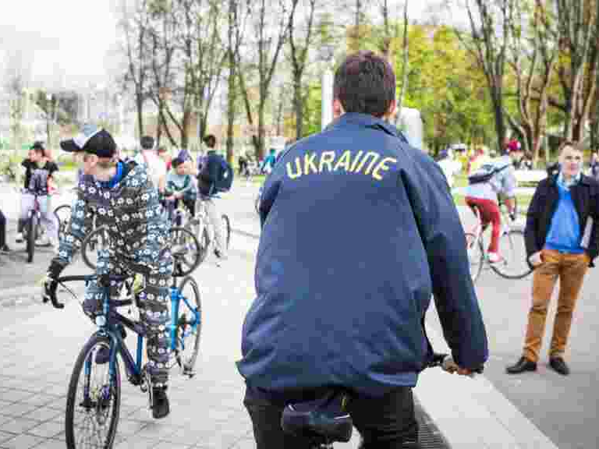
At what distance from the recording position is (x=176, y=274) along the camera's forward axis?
199 inches

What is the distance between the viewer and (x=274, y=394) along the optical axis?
6.78 feet

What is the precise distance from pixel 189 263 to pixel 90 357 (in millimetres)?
6902

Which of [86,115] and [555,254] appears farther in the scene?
[86,115]

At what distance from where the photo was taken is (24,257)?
39.0 ft

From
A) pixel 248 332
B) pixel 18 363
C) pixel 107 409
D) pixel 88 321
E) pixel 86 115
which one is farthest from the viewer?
pixel 86 115

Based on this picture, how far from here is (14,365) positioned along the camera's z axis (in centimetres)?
578

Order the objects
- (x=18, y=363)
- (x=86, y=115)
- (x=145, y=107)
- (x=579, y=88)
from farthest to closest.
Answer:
1. (x=86, y=115)
2. (x=145, y=107)
3. (x=579, y=88)
4. (x=18, y=363)

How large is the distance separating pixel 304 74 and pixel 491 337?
4068 centimetres

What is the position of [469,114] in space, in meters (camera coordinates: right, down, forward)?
(13.50, -8.72, 56.67)

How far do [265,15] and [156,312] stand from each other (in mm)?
39864

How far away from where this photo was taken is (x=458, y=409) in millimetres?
4849

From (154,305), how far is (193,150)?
2100 inches

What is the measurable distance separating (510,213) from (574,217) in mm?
7190

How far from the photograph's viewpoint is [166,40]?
43.9 metres

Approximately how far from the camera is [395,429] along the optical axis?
6.75ft

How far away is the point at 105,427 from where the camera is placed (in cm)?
394

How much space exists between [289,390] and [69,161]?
68193mm

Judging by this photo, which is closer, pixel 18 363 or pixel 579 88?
pixel 18 363

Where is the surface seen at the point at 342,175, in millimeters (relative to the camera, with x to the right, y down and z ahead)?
(122, -137, 2004)

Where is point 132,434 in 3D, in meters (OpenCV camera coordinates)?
(-1.01, 1.28, 4.36)

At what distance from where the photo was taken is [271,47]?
43.7 meters

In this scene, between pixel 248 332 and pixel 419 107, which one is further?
pixel 419 107
